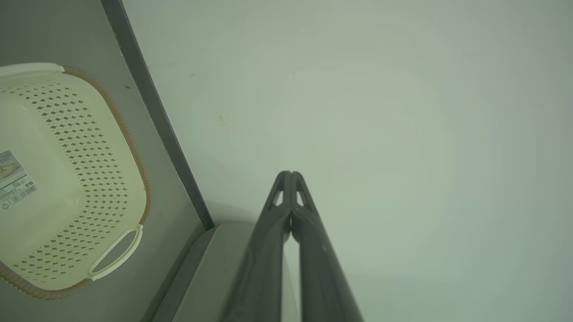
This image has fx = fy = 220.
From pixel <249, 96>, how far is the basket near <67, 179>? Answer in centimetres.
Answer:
I'd say 43.0 centimetres.
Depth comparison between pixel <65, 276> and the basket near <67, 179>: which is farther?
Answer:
The basket near <67, 179>.
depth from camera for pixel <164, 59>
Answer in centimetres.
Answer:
I'd estimate 54.4 centimetres.
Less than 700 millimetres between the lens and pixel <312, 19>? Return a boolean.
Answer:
true
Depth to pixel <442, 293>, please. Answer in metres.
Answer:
It's roughly 0.799 metres from the lens.
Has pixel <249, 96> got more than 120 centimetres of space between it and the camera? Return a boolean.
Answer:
false
